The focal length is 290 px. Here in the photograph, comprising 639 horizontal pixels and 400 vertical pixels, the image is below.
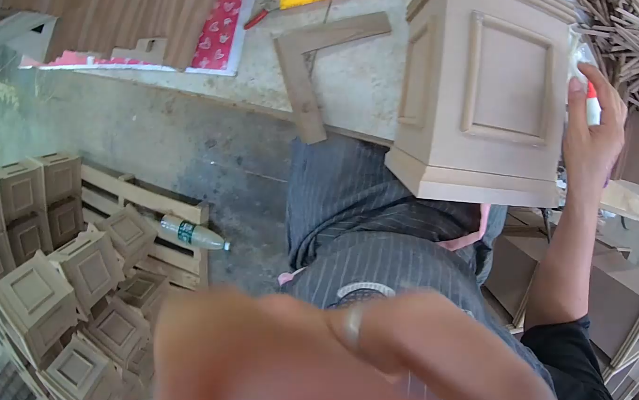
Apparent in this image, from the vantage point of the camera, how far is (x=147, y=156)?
1163mm

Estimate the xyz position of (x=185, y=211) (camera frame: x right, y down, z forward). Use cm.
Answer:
(-56.3, 6.2, 112.5)

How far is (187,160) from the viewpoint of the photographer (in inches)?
46.02

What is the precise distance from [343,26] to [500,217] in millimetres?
451

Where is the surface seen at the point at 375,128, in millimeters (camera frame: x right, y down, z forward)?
(93, -120, 468)

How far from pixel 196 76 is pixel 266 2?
0.583 feet

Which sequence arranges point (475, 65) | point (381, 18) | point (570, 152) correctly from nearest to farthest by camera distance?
point (570, 152), point (475, 65), point (381, 18)

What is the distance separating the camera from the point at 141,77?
44.9cm

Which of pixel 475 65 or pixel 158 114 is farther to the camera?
pixel 158 114

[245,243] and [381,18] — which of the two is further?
[245,243]

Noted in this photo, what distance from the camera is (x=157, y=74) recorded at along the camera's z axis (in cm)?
45.0

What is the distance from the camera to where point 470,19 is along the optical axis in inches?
9.39

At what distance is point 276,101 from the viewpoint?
1.534ft

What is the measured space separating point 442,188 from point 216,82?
0.406 metres

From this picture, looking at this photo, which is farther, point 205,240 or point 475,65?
point 205,240

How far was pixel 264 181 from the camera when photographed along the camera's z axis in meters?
1.199

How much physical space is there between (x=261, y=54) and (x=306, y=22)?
96mm

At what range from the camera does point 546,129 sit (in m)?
0.266

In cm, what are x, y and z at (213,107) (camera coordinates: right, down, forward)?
(-44.1, -35.9, 108.3)

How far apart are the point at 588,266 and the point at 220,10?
0.685m

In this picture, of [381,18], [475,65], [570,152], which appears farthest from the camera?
[381,18]

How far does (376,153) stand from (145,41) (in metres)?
0.424

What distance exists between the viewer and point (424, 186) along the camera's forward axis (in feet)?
0.949
